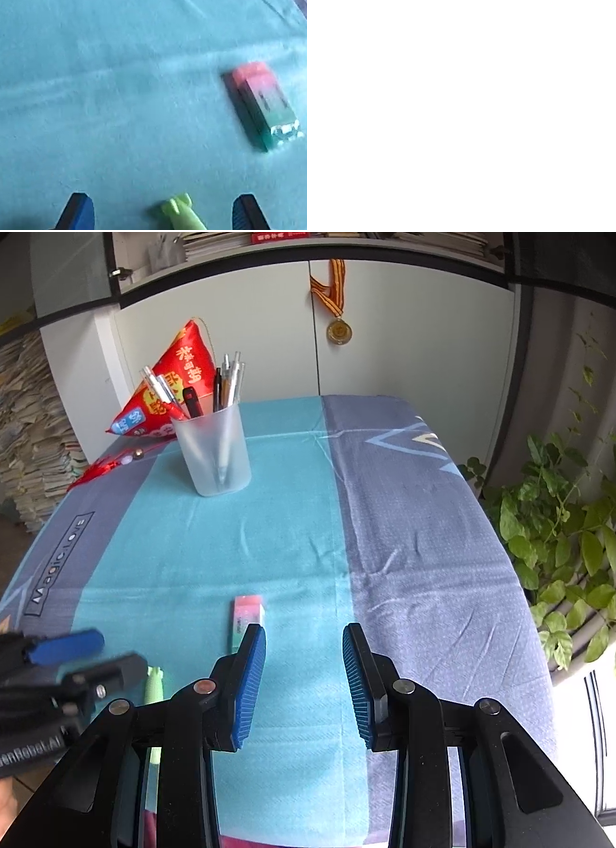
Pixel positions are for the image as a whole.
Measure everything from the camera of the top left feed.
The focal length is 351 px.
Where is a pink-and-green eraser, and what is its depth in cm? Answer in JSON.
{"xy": [263, 106], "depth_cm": 17.4}
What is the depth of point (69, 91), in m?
0.165
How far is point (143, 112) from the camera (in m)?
0.169
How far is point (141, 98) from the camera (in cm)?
17.2
